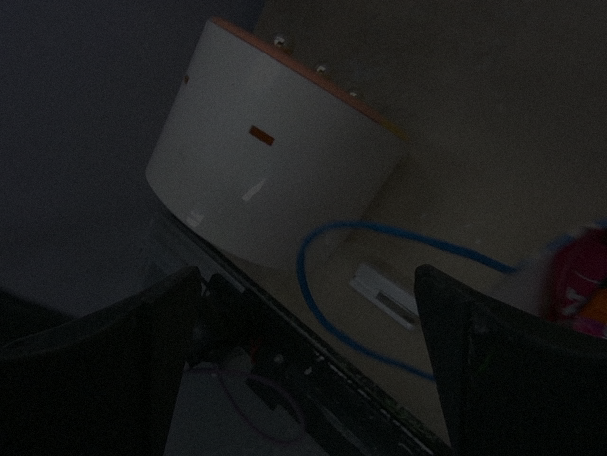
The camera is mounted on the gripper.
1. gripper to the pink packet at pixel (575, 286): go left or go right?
Should be right.
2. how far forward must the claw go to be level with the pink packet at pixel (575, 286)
Looks like 65 mm.
